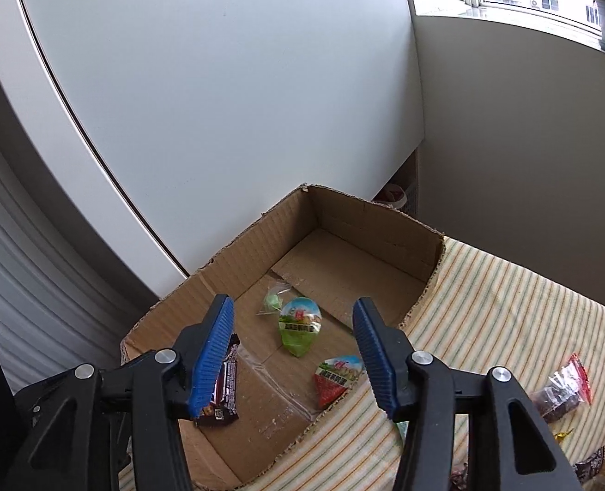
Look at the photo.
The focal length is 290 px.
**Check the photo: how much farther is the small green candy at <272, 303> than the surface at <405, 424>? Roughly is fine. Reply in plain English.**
The front-to-back separation from the surface at <405, 424> back to the small green candy at <272, 303> is 9 cm.

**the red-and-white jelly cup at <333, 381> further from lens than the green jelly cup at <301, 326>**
No

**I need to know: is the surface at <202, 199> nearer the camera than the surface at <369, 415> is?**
No

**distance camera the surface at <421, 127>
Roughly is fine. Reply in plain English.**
The camera's distance to the surface at <421, 127> comes out to 61 cm.

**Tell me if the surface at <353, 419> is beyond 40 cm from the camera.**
No

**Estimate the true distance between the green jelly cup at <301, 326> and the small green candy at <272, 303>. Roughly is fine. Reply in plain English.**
In the real scene, the green jelly cup at <301, 326> and the small green candy at <272, 303> are separated by 5 cm, point to point.

